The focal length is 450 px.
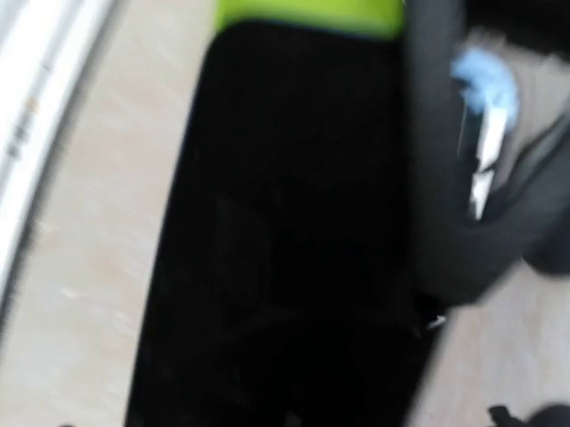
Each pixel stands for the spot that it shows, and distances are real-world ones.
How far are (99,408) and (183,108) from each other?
0.532 ft

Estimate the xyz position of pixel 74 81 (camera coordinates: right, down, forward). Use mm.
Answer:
(-106, -68, 217)

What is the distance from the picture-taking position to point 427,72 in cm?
7.8

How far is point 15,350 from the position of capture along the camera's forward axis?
19.8 cm

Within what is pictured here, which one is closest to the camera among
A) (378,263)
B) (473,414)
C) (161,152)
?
(378,263)

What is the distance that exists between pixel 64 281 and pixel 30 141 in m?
0.072

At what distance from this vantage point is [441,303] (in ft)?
0.289

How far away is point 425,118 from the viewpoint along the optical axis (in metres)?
0.080

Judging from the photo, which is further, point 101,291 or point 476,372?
point 476,372

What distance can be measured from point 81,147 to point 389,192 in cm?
17.9

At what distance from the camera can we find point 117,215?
22.1 centimetres

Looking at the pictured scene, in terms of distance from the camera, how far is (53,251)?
20.9 cm

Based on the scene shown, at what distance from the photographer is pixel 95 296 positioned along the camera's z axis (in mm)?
214

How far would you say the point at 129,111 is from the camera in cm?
22.7

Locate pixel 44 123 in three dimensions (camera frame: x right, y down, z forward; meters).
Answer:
(-0.119, -0.046, 0.211)

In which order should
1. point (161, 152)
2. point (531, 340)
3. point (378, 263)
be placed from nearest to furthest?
point (378, 263) < point (161, 152) < point (531, 340)

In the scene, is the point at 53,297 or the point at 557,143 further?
the point at 53,297

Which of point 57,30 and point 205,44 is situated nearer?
point 57,30

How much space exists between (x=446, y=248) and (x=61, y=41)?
21.9 centimetres

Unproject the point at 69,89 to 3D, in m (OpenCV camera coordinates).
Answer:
(-0.108, -0.064, 0.216)

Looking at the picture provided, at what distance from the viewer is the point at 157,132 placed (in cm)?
23.1

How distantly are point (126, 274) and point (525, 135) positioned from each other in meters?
0.303

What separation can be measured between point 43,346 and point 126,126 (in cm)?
11.8
